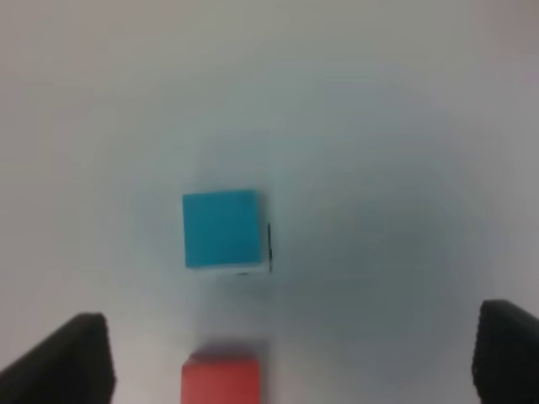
Operator check: the loose red cube located at <221, 380> left or right of TCP?
=> Left.
lateral offset of the loose sky-blue cube located at <221, 228> from the gripper fingers (centimetres)?
=> 2.5 cm left.
Based on the wrist camera, what up or down move of the end effector aligns it with the loose red cube located at <221, 380> (centimetres)?
=> 10.7 cm down.
